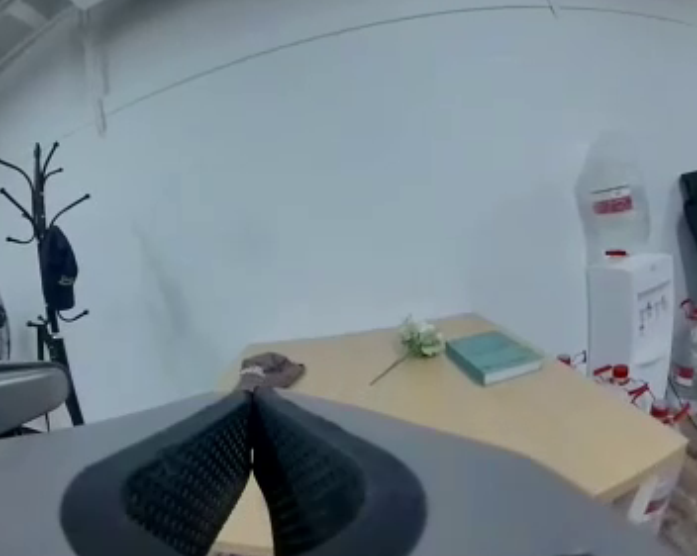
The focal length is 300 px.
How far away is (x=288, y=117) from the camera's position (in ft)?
4.505

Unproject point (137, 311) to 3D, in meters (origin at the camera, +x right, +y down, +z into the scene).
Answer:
(-1.180, 0.229, 1.442)

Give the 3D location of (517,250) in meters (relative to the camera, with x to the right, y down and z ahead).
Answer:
(0.853, -0.119, 1.519)

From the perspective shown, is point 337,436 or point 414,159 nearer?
point 337,436

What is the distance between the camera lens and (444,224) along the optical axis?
148.1 centimetres

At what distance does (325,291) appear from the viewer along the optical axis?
1.479 m

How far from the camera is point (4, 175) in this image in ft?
4.137

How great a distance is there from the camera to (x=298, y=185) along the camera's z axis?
1414mm

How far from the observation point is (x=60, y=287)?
770mm

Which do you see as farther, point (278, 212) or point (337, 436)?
point (278, 212)

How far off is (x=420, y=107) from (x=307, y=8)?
85.5cm

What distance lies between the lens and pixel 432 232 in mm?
1481

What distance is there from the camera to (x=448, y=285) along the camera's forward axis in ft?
4.966

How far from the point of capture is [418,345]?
104.8cm

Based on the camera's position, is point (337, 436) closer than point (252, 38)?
Yes

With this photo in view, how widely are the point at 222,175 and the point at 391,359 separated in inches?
45.75

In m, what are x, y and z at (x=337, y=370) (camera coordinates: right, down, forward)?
(-0.028, 0.312, 1.025)

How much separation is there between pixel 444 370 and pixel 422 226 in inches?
29.35

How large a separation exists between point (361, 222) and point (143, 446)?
4.685ft

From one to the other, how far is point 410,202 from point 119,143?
5.560ft

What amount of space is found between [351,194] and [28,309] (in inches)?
94.83
